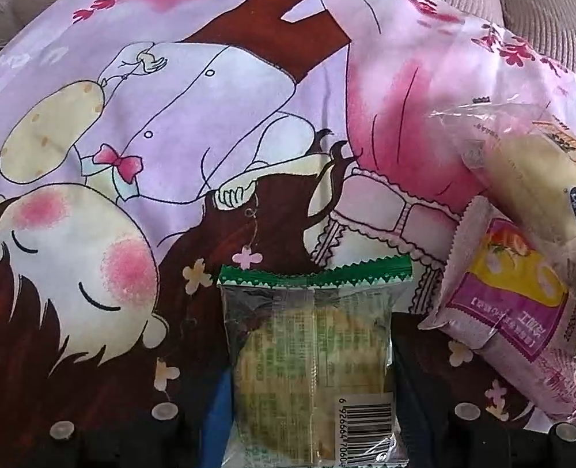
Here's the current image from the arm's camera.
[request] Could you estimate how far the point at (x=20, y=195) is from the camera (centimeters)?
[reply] approximately 13.4 centimeters
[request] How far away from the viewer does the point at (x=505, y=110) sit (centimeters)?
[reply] approximately 14.3 centimeters
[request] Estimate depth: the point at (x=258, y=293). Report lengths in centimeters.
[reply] approximately 10.8 centimeters
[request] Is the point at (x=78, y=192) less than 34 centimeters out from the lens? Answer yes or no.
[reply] yes
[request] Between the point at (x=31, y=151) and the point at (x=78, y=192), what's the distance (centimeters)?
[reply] approximately 4.7 centimeters
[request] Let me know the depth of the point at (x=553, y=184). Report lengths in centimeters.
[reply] approximately 11.2 centimeters
